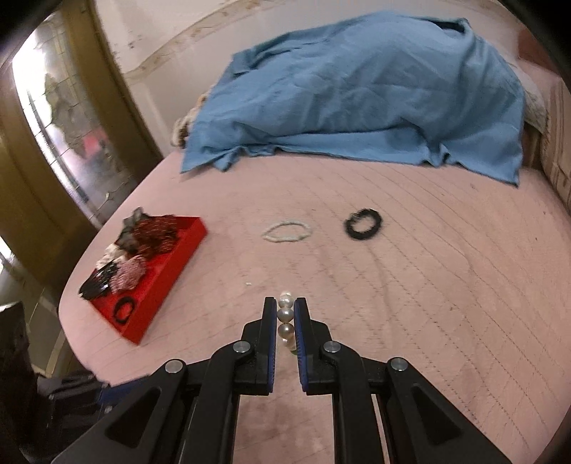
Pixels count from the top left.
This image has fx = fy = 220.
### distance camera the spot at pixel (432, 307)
19.9cm

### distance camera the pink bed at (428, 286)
21.7cm

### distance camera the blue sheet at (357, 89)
36.6cm

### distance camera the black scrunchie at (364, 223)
30.8cm

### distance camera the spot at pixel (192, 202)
47.8cm

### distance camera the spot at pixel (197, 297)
29.2cm

